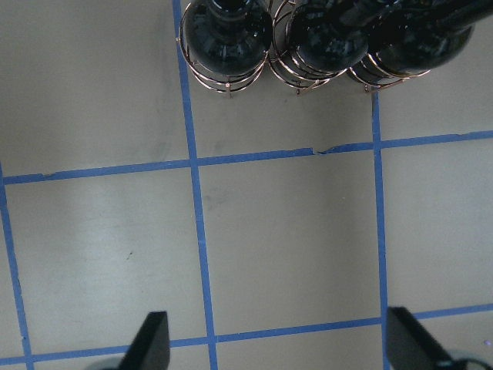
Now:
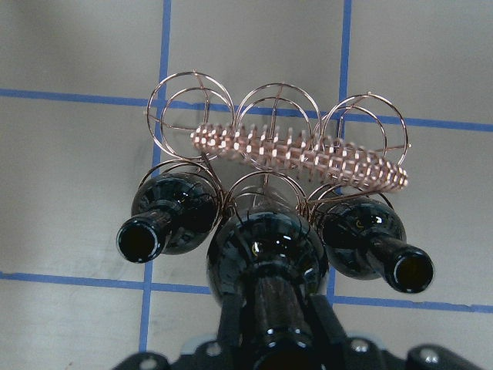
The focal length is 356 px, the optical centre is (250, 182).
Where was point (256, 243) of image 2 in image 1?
out of view
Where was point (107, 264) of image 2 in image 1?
[149, 148]
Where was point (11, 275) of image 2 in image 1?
[53, 175]
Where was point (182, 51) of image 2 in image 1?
out of view
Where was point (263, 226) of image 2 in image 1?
moved
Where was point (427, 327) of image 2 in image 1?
[476, 158]
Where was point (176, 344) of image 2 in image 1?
[232, 215]
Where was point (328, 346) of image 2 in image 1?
on the gripper
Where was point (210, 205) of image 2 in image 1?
[264, 15]
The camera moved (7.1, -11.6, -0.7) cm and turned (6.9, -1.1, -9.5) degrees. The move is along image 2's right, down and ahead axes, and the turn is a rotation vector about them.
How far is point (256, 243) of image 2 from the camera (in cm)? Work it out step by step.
In image 1: out of view, so can't triangulate
Depth ≈ 20.0 cm
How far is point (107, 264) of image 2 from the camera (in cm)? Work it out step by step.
In image 1: (149, 148)
Lens distortion: small
Corrected for the turn = (149, 148) rotated by (-6.9, 1.1, 9.5) degrees = (160, 175)
Shift in y = 175 - 264 = -89 px
Pixels from centre = 175 - 182 = -7 px
Depth = (focal length · move down - pixels from centre · move ahead) / shift = (356 · (-11.6) - (-7) · (-0.7)) / (-89) = (-4129.6 - 4.9) / (-89) = -4134.5 / (-89) = 46.5 cm
